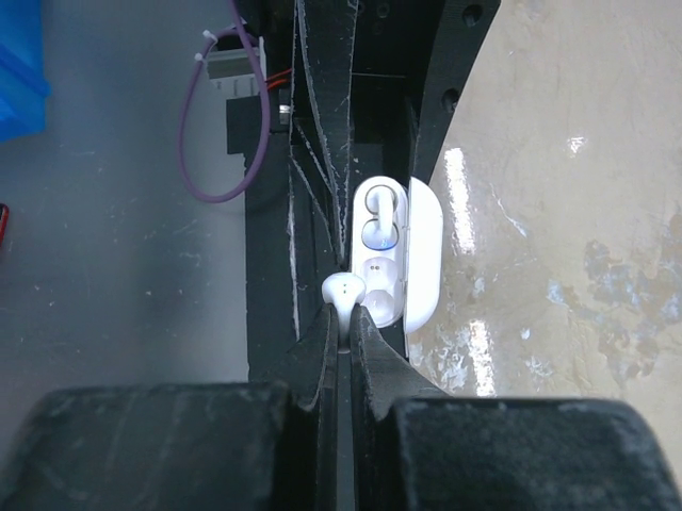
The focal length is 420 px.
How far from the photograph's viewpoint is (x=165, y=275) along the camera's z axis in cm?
42.1

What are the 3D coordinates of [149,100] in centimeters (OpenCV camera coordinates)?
(-22.5, -18.2, 46.8)

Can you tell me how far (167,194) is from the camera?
440mm

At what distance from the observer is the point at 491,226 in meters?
0.405

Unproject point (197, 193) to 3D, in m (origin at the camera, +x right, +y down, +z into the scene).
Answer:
(-0.157, -0.071, 0.431)

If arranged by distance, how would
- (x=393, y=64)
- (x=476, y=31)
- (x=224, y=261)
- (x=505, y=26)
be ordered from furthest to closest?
1. (x=505, y=26)
2. (x=224, y=261)
3. (x=393, y=64)
4. (x=476, y=31)

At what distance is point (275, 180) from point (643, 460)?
16.70 inches

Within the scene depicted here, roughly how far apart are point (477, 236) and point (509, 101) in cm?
15.1

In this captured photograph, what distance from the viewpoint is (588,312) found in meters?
0.379

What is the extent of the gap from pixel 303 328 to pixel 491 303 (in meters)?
0.178

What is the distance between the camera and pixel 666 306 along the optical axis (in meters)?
0.374

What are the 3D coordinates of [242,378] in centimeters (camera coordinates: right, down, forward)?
(-10.0, 10.9, 39.1)

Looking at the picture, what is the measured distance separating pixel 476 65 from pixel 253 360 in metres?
0.381

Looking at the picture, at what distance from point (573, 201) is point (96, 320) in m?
0.486

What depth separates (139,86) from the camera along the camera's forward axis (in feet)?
1.552

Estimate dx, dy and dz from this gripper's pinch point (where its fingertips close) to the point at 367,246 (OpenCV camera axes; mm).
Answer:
(9, -24, 29)

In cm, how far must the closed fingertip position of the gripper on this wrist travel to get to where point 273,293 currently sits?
26.6

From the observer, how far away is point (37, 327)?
421mm

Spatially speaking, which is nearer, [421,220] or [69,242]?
[421,220]

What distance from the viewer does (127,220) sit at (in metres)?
0.438

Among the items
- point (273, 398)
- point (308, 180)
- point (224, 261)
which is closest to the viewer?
point (273, 398)

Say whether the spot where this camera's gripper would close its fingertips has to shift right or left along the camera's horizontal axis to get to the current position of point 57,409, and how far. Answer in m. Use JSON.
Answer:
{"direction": "left", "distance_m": 0.022}

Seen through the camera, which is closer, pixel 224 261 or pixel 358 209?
pixel 358 209

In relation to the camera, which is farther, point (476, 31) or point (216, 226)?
point (216, 226)

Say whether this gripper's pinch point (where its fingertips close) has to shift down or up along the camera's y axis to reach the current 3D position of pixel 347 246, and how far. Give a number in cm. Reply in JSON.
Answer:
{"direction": "up", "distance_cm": 2.5}

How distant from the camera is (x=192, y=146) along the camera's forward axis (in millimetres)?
450

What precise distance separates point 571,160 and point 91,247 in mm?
499
